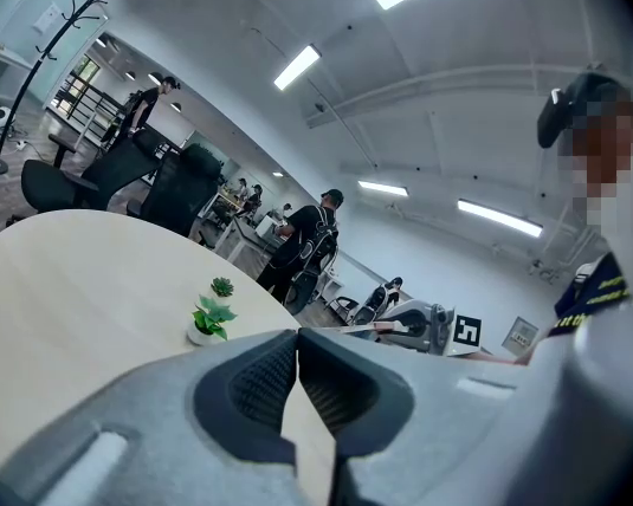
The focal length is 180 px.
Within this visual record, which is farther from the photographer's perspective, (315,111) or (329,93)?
(315,111)

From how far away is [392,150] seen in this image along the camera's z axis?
3052mm

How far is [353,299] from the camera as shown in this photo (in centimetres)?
444.6

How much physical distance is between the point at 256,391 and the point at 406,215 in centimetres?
485.0

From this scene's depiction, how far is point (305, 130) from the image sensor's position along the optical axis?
12.366 ft

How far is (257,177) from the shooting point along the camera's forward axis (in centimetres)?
455.3

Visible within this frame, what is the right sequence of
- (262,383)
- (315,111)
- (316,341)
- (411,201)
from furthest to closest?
1. (411,201)
2. (315,111)
3. (316,341)
4. (262,383)

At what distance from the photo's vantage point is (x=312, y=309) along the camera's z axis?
375.1 centimetres

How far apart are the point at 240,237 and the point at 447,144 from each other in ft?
10.32

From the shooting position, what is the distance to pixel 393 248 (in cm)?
431.3

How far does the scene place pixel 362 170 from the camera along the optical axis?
4.22m

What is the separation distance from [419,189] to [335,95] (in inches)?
99.66

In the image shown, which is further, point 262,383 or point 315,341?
point 315,341

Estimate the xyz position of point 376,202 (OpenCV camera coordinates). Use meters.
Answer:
(1.715, -1.399, 4.835)

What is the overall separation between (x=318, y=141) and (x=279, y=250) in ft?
12.29

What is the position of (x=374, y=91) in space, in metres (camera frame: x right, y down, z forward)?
(0.909, -2.326, 1.994)

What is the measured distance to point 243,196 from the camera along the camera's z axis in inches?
166.63

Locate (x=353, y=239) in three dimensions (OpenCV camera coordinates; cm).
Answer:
(105.5, -38.7, 509.6)

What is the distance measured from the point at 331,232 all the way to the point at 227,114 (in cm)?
347.8

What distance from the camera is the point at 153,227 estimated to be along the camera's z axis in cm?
53.9

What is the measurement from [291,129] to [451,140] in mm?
3260

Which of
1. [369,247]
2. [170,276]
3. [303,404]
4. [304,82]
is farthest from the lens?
[369,247]

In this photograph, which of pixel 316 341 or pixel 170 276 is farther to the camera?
pixel 170 276
